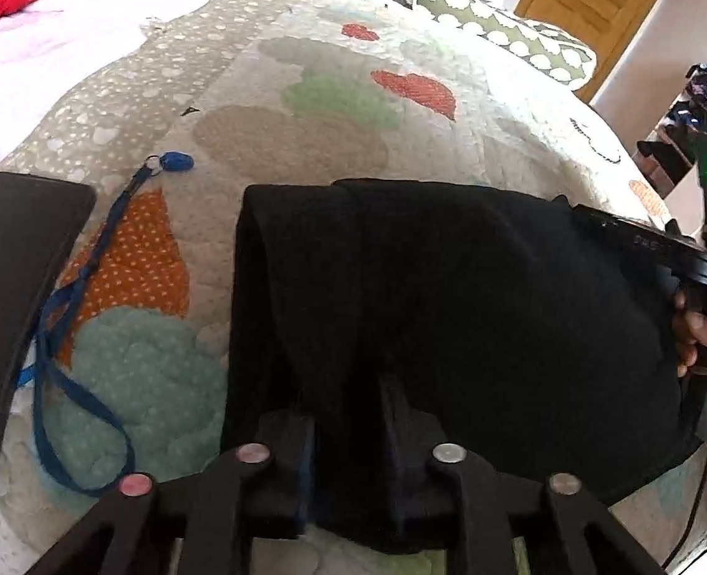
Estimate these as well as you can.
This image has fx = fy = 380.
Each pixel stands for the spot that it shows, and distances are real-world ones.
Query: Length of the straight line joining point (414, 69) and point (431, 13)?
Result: Around 31.4 centimetres.
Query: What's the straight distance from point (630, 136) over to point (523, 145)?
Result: Around 271.7 centimetres.
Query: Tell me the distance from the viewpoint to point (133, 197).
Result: Around 16.9 centimetres.
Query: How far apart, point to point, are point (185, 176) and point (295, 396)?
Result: Around 14.0 centimetres.
